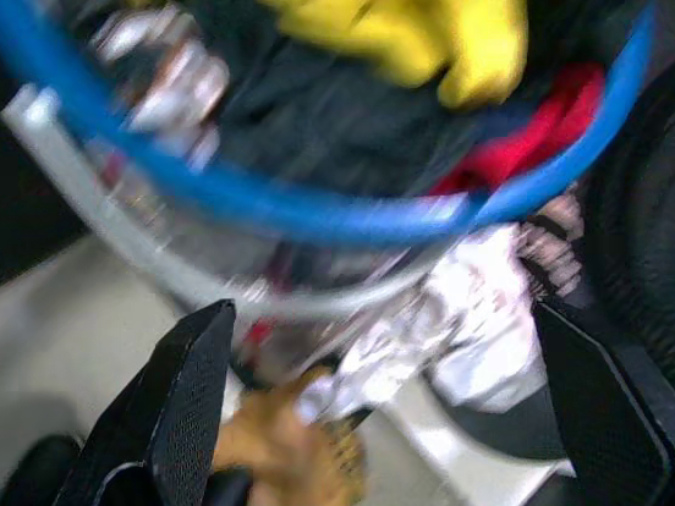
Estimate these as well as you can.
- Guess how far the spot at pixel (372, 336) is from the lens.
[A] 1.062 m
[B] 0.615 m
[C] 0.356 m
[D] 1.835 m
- [B] 0.615 m
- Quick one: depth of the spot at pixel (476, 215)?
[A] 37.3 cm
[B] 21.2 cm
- [B] 21.2 cm
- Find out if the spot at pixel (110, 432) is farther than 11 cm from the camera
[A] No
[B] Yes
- [A] No
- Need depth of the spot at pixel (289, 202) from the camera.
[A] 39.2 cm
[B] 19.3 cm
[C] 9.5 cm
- [B] 19.3 cm
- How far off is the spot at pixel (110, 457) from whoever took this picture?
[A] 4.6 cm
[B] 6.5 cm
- [B] 6.5 cm
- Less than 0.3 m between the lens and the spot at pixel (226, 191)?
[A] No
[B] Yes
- [B] Yes
